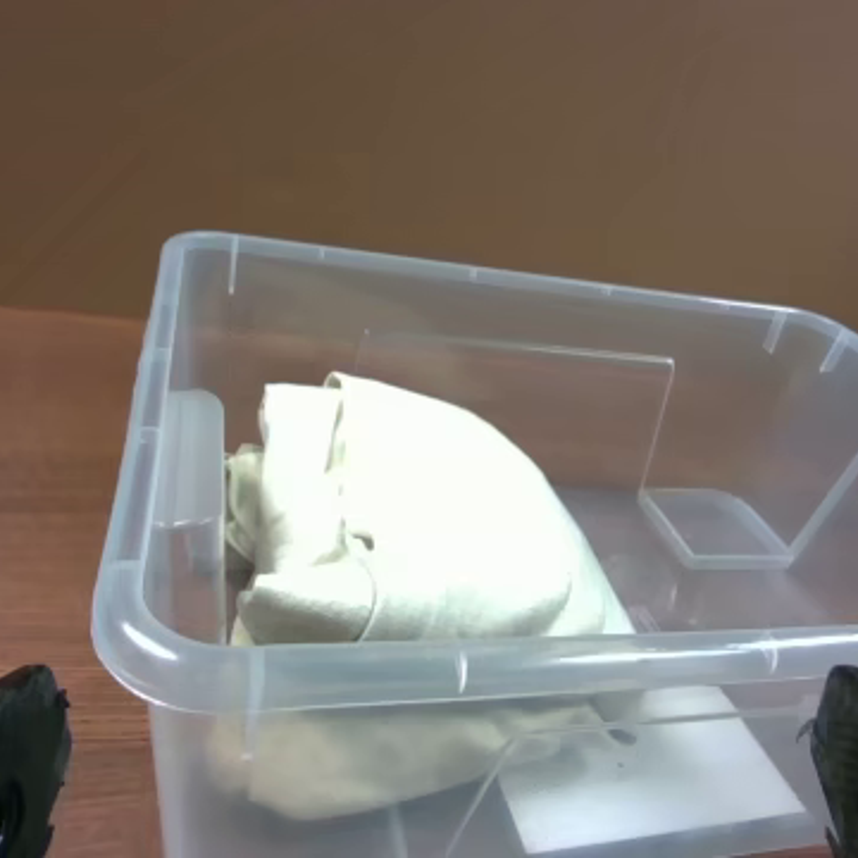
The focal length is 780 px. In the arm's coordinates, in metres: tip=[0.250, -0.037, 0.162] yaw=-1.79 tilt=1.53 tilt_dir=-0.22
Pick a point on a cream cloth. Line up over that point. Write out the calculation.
Cream cloth: at (411, 539)
Spot straight below the gripper: below the picture
Offset right in the picture: about 0.006 m
Offset up in the picture: about 0.156 m
Picture right, in the arm's axes = (cos(yaw), sin(yaw)) = (cos(-1.79), sin(-1.79)) = (-0.217, -0.976)
Picture up, in the arm's axes = (-sin(yaw), cos(yaw)) = (0.976, -0.217)
Move = offset right * picture right + offset up * picture up = 0.006 * (-0.217, -0.976) + 0.156 * (0.976, -0.217) = (0.151, -0.040) m
Target = tip + move = (0.250, -0.037) + (0.151, -0.040) = (0.401, -0.077) m
Distance to move = sqrt(0.151^2 + (-0.040)^2) = 0.156 m
Lined up before the move (within 0.02 m)? 0.156 >= 0.02, so no
